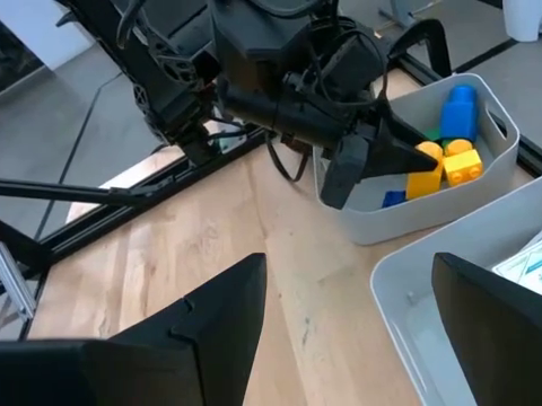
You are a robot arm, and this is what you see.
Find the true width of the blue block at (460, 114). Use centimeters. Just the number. 3.5
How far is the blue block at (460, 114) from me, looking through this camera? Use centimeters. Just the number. 38.7
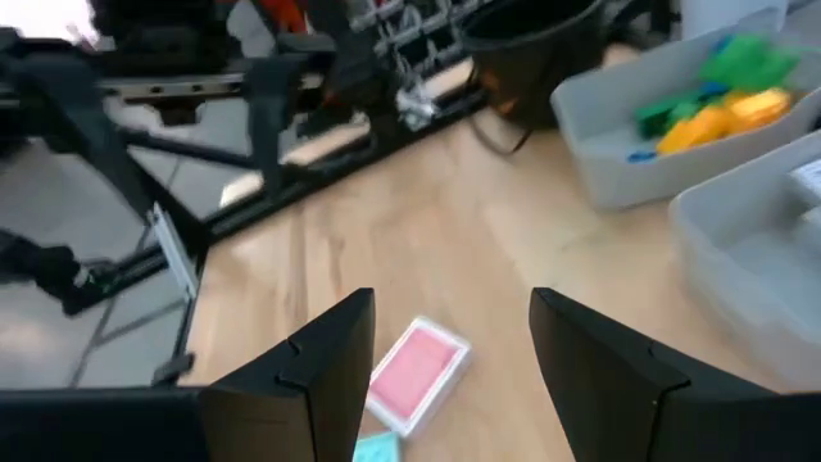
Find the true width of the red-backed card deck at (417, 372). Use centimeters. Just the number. 9.2
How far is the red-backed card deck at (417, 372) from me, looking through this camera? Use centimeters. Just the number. 35.6
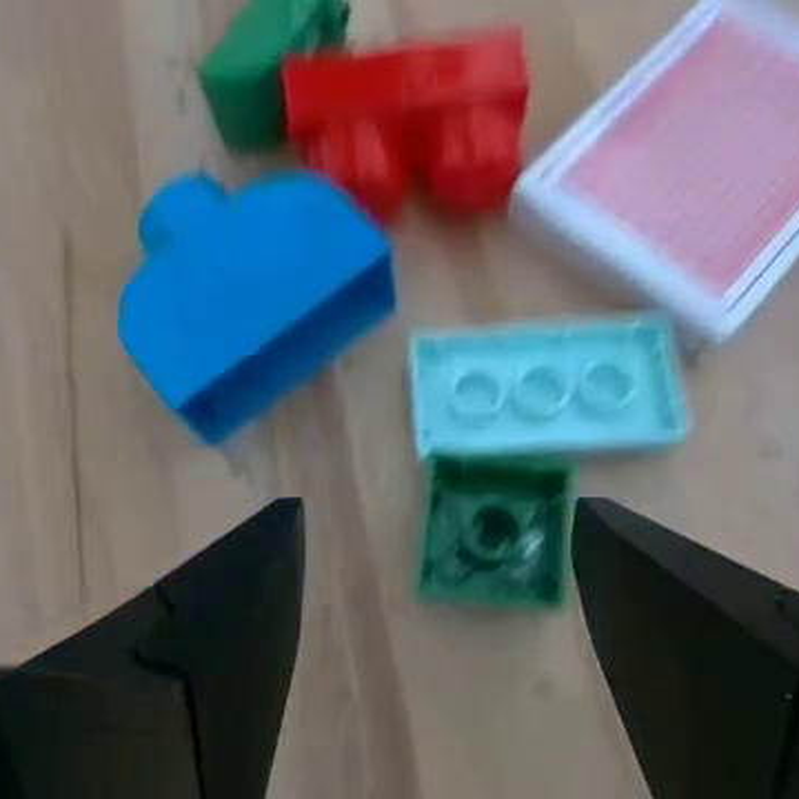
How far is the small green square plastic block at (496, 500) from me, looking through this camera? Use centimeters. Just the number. 15.9
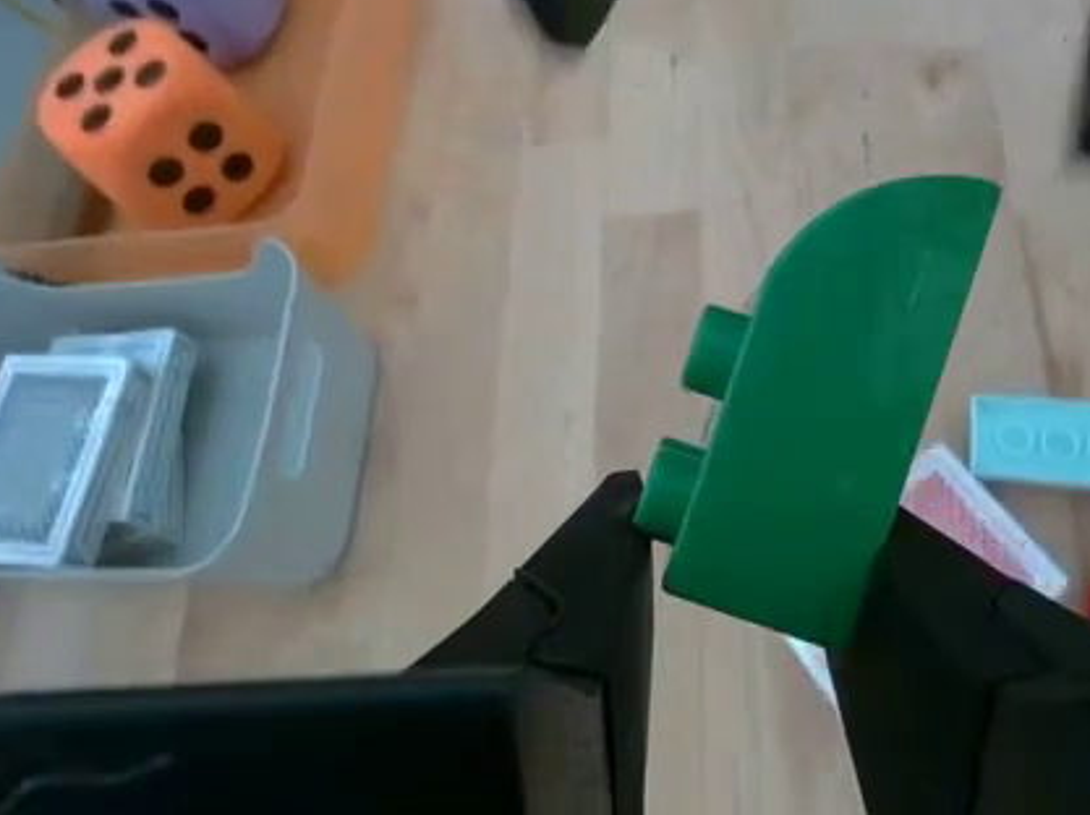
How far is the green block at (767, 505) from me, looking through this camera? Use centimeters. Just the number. 8.1
